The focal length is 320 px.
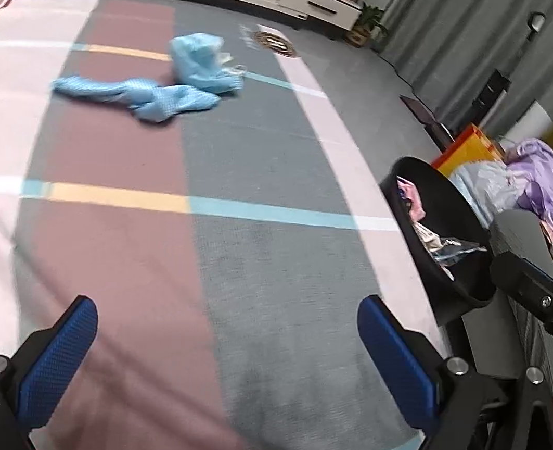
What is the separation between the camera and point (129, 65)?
0.281 meters

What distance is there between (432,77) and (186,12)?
2242 millimetres

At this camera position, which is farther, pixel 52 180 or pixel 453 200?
pixel 453 200

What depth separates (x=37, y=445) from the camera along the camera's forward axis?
9.8 cm

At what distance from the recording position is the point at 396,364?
84 mm

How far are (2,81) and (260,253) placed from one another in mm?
291

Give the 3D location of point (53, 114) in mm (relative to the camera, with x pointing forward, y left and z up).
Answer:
(206, 183, 92)

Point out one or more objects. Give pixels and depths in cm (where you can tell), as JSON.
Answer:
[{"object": "black round bin", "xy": [463, 286]}, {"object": "crumpled light blue cloth", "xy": [156, 90], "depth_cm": 22.5}]

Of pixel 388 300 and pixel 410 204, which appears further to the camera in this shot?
pixel 410 204

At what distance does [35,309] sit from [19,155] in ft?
0.394

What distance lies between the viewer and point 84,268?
16.3 cm

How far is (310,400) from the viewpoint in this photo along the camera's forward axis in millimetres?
183

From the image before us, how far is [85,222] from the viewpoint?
17.8cm

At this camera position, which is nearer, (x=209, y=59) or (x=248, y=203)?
(x=248, y=203)

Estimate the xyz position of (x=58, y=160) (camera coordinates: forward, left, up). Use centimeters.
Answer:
(18.9, 15.7, 4.6)

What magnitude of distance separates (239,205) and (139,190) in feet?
0.251

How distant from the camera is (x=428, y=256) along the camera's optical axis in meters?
0.300

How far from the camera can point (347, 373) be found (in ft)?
0.676
